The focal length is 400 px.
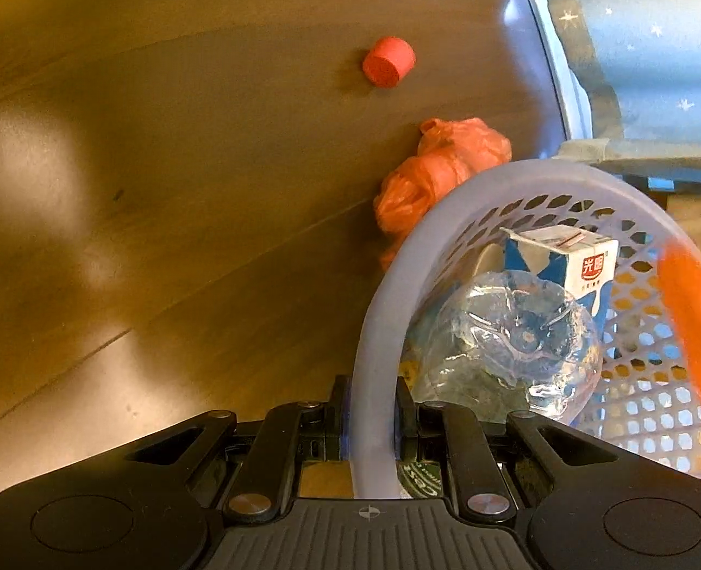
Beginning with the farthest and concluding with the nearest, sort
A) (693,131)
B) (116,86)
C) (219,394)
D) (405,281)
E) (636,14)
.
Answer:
(693,131)
(636,14)
(219,394)
(116,86)
(405,281)

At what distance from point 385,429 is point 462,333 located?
0.151ft

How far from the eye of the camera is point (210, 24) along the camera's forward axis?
0.20m

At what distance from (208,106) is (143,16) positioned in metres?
0.07

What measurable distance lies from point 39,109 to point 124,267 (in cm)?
9.7

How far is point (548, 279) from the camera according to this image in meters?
0.14

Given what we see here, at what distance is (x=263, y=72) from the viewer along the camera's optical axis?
22.5 centimetres

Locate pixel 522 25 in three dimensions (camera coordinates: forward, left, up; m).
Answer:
(0.468, -0.251, 0.386)

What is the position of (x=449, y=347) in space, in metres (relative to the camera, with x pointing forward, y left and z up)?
(0.128, -0.032, -0.020)

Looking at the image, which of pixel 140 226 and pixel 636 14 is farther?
pixel 636 14

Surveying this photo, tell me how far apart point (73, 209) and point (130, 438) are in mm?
123

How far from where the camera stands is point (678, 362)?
0.17 m

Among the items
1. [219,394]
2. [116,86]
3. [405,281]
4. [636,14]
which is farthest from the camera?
[636,14]

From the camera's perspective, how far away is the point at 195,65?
0.20 metres

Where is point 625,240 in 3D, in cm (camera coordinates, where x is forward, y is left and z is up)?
(16.2, -13.3, 2.2)

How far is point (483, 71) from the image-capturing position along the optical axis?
15.52 inches

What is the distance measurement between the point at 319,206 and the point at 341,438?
19.3 cm

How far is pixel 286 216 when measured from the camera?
9.73 inches

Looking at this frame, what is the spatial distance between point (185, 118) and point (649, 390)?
12.18 inches

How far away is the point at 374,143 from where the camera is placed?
0.29m

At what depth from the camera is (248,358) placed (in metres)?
0.23

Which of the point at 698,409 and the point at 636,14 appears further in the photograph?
the point at 636,14
